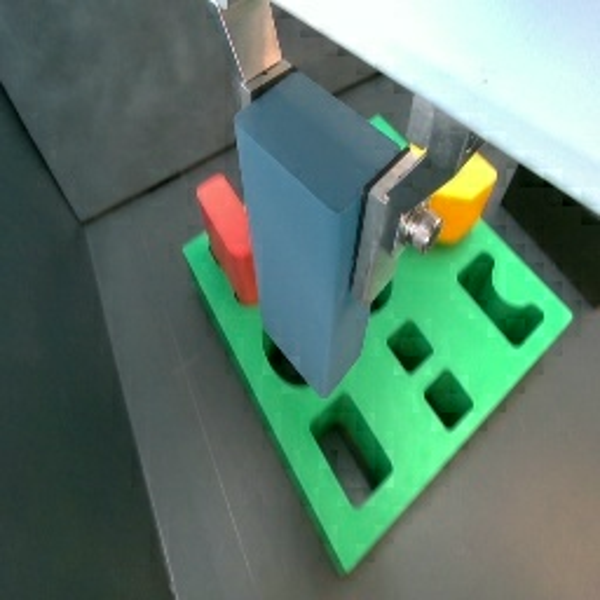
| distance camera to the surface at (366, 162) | 0.121 m. |
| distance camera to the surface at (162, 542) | 0.274 m. |
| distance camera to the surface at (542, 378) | 0.315 m. |
